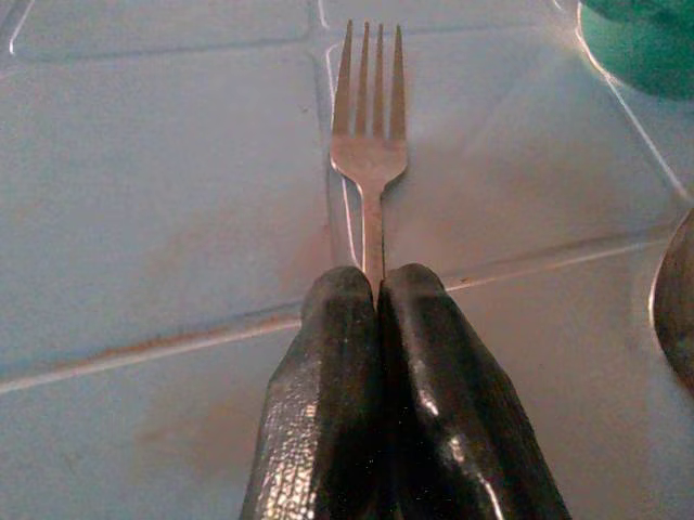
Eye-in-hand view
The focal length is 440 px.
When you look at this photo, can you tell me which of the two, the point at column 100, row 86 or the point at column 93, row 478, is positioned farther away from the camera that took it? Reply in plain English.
It's the point at column 100, row 86.
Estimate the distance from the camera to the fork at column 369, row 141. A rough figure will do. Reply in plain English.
Roughly 13 centimeters.
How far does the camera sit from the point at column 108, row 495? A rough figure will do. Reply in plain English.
It's 9 centimeters away.
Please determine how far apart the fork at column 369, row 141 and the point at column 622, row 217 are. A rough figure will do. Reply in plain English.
My estimate is 8 centimeters.
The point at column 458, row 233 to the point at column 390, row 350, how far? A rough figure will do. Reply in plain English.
My estimate is 6 centimeters.
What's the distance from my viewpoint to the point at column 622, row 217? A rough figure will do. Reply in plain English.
Roughly 13 centimeters.
